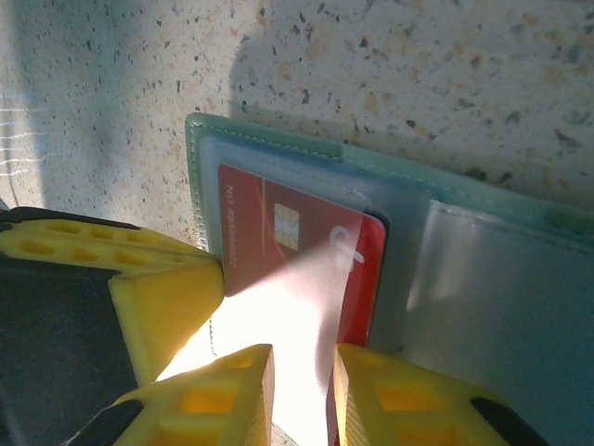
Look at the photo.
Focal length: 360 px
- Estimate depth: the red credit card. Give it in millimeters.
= 97
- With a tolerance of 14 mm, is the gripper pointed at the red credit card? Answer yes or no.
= No
